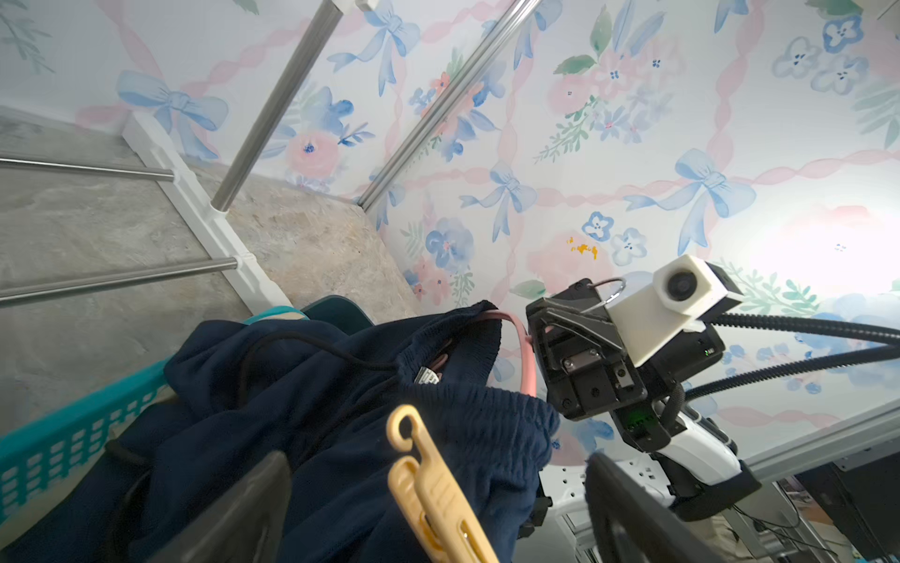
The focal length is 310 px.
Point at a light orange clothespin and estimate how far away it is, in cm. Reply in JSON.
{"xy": [426, 491], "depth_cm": 10.4}
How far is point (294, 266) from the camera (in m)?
0.60
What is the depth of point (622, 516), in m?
0.07
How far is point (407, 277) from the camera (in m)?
0.95
